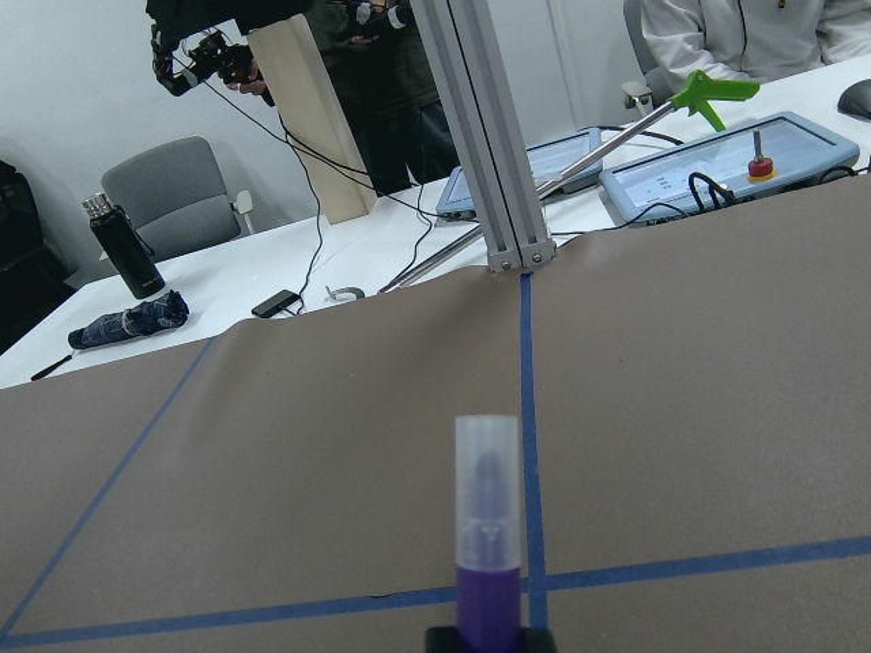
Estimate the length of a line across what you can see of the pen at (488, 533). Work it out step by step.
Real size: about 1.5 cm
Opposite edges: (456, 533), (521, 533)
Apparent size = 521 - 456 = 65 px
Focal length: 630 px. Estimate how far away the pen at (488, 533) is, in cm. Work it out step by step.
Depth = focal length * real size / apparent size = 630 * 1.5 / 65 = 14.5 cm
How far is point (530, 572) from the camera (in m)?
0.357
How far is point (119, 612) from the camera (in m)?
0.441
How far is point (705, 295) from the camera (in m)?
0.517
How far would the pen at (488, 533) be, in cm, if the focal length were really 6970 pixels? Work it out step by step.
Depth = focal length * real size / apparent size = 6970 * 1.5 / 65 = 160.8 cm
